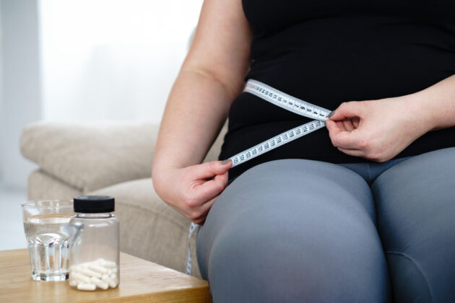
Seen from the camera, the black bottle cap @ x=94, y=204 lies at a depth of 35.3 inches.
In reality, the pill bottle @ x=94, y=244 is 2.2 inches wide.
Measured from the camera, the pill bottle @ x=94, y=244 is 35.9 inches away.
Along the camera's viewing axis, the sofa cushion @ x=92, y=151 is 73.5 inches out.
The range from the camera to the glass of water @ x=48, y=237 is 38.5 inches.
